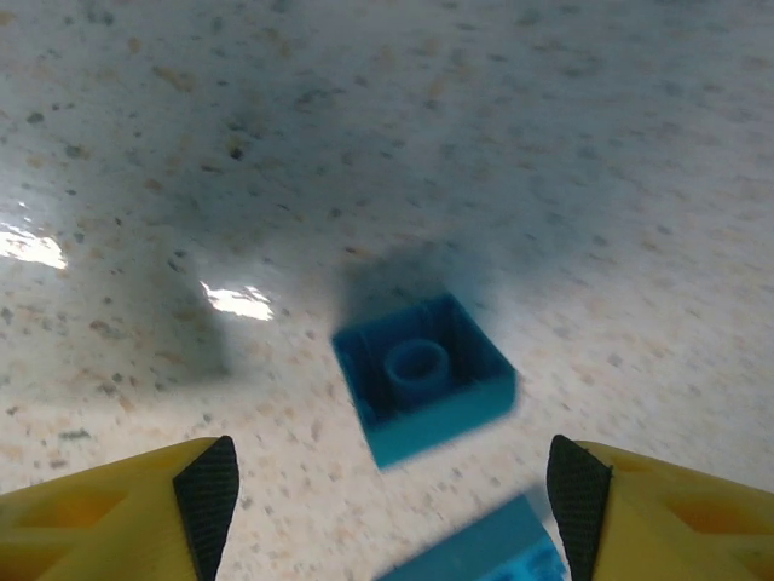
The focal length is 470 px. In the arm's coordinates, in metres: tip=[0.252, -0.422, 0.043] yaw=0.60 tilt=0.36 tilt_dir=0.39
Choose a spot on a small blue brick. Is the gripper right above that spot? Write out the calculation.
Small blue brick: at (423, 377)
Spot straight below the gripper: (392, 461)
Gap right in the image ≈ 0.011 m
Gap up in the image ≈ 0.009 m
Image right, in the arm's axes = (cos(yaw), sin(yaw)) = (cos(0.60), sin(0.60)) = (0.825, 0.565)
Image up, in the arm's axes = (-sin(yaw), cos(yaw)) = (-0.565, 0.825)
Move = gap right × image right + gap up × image up = 0.011 × (0.825, 0.565) + 0.009 × (-0.565, 0.825) = (0.004, 0.014) m
Goal = tip + move = (0.252, -0.422) + (0.004, 0.014) = (0.256, -0.408) m
Length of the move = √(0.004² + 0.014²) = 0.015 m
Lined up (within 0.02 m)? 0.015 < 0.02, so yes
